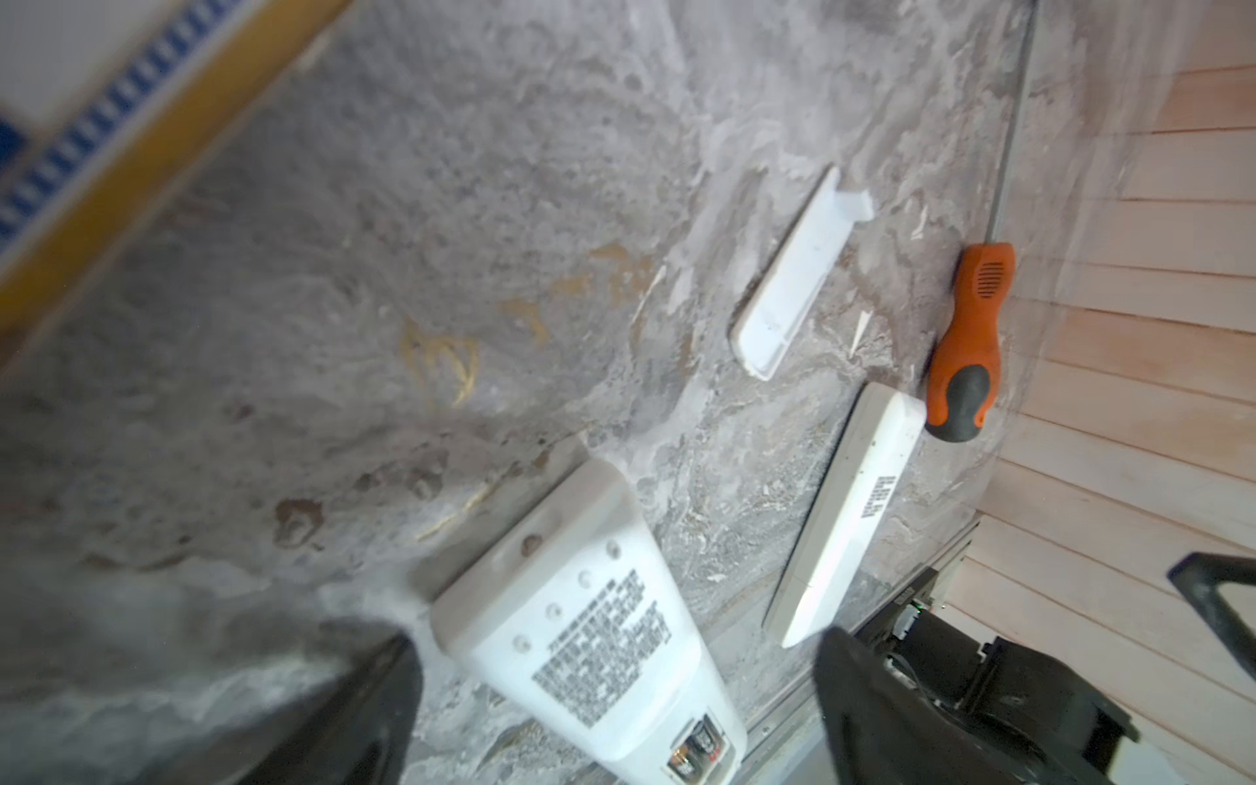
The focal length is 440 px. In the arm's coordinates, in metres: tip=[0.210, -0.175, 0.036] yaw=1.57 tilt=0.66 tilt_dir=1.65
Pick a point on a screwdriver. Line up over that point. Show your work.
Screwdriver: pixel (961, 394)
Where the gripper would land: (580, 622)
Error right in the image ≈ 0.242 m
Error up in the image ≈ -0.006 m, ignoring height (the point only appears above the landing spot because of the viewpoint)
Image right, in the arm's axes = (cos(yaw), sin(yaw)) = (cos(1.57), sin(1.57)) = (0.001, 1.000)
Image up, in the arm's axes = (-sin(yaw), cos(yaw)) = (-1.000, 0.001)
Move = error right * image right + error up * image up = 0.242 * (0.001, 1.000) + (-0.006) * (-1.000, 0.001) = (0.006, 0.242) m
New position = tip + move = (0.210, -0.175) + (0.006, 0.242) = (0.216, 0.067) m
Length of the move = sqrt(0.006^2 + 0.242^2) = 0.242 m
Lined up already (within 0.02 m)? 0.242 >= 0.02, so no
